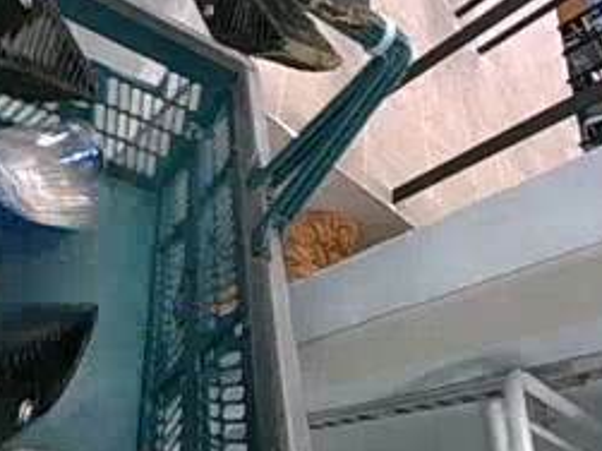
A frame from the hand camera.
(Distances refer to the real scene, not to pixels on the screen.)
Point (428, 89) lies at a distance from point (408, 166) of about 19.1 in.
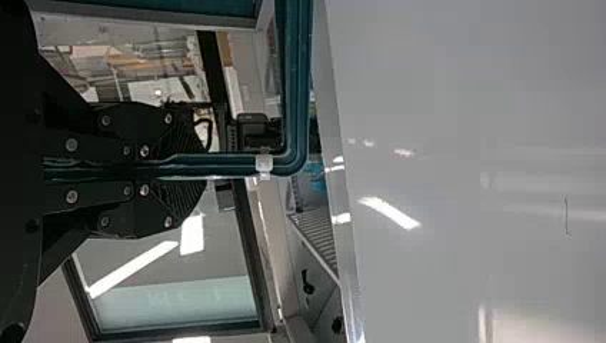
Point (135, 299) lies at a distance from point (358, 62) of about 40.8 in.
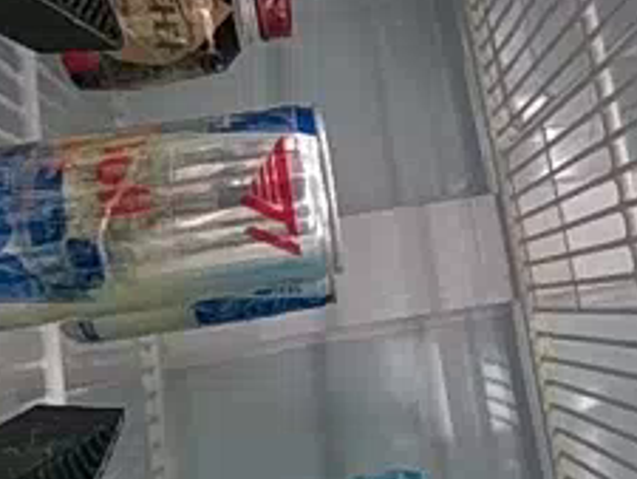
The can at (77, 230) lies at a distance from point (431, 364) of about 14.1 in.
